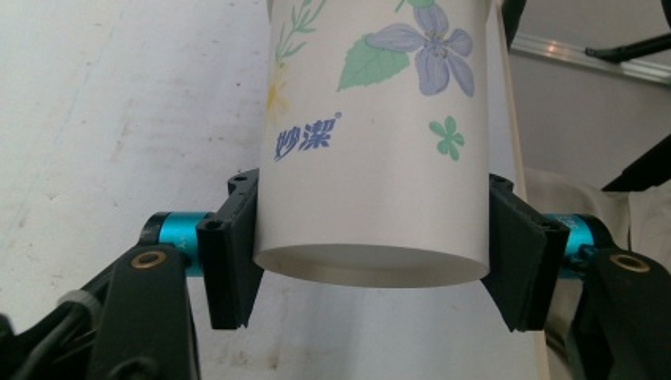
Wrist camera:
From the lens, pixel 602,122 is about 1.174m away.
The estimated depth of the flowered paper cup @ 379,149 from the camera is 0.058m.
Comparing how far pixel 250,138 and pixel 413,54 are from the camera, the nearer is pixel 413,54.
